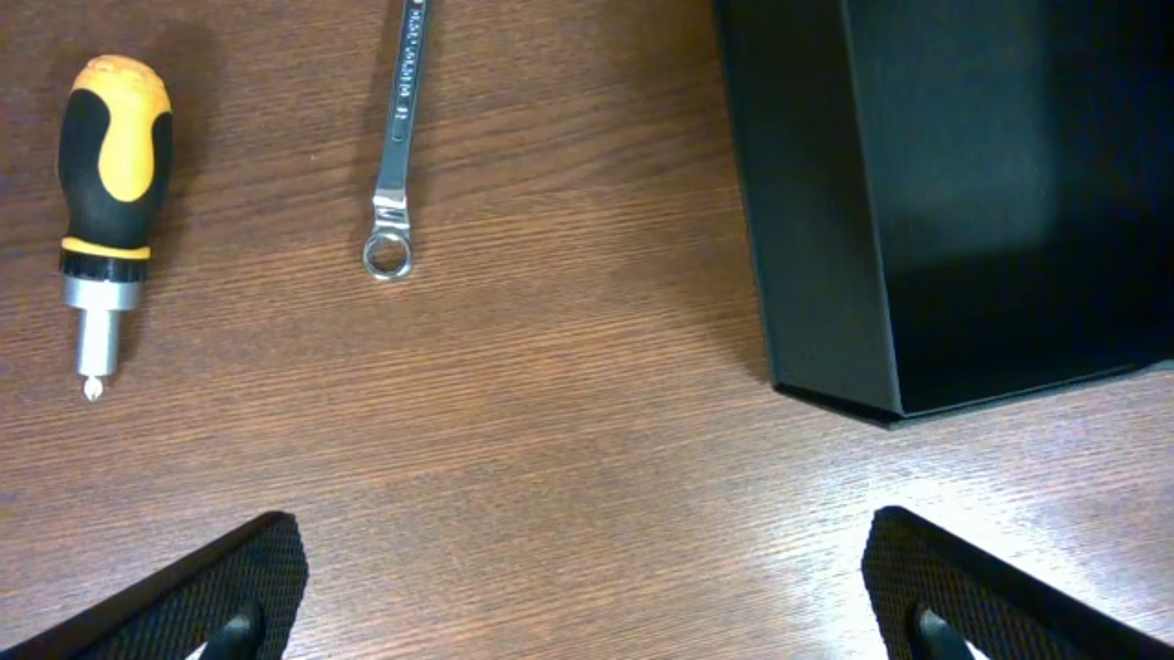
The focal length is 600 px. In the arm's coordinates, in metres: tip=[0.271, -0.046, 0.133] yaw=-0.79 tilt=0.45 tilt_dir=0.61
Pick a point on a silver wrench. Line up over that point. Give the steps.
Silver wrench: pixel (393, 222)
Going straight down, the gripper lands at: (555, 409)
Gap right in the image: about -0.062 m
Gap up in the image: about 0.071 m
Image right, in the arm's axes = (cos(yaw), sin(yaw)) = (cos(-0.79), sin(-0.79)) = (0.704, -0.710)
Image up, in the arm's axes = (-sin(yaw), cos(yaw)) = (0.710, 0.704)
Move = gap right * image right + gap up * image up = -0.062 * (0.704, -0.710) + 0.071 * (0.710, 0.704) = (0.007, 0.094) m
New position = tip + move = (0.271, -0.046) + (0.007, 0.094) = (0.278, 0.048) m
Distance to move = sqrt(0.007^2 + 0.094^2) = 0.094 m
Lined up before the move (within 0.02 m)? 0.094 >= 0.02, so no
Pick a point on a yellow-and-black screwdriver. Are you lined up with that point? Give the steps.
Yellow-and-black screwdriver: pixel (116, 127)
Going straight down, the gripper lands at: (555, 409)
Gap right in the image: about -0.146 m
Gap up in the image: about 0.097 m
Image right, in the arm's axes = (cos(yaw), sin(yaw)) = (cos(-0.79), sin(-0.79)) = (0.704, -0.710)
Image up, in the arm's axes = (-sin(yaw), cos(yaw)) = (0.710, 0.704)
Move = gap right * image right + gap up * image up = -0.146 * (0.704, -0.710) + 0.097 * (0.710, 0.704) = (-0.034, 0.172) m
New position = tip + move = (0.271, -0.046) + (-0.034, 0.172) = (0.237, 0.126) m
Distance to move = sqrt((-0.034)^2 + 0.172^2) = 0.175 m
Lined up (within 0.02 m)? 0.175 >= 0.02, so no
